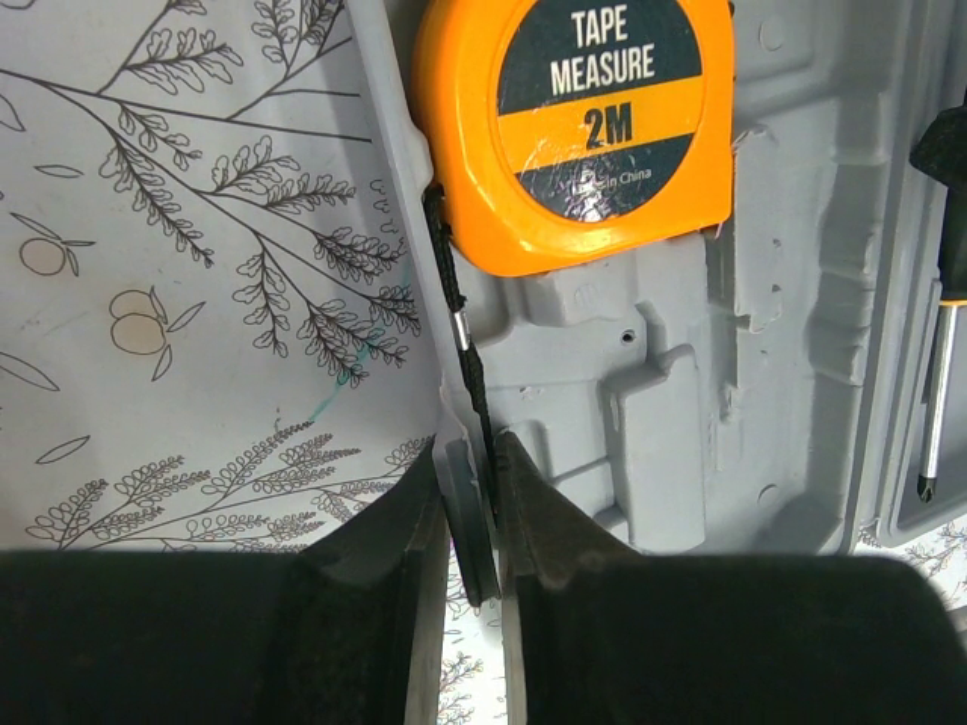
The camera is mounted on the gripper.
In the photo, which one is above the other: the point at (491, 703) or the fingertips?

the fingertips

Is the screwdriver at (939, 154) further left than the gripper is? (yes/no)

no

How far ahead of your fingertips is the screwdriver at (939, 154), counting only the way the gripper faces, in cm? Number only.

3.9

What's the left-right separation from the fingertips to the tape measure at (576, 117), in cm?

right 1.9

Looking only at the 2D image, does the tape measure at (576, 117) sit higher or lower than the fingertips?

higher

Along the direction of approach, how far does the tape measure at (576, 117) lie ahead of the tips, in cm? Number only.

1.6

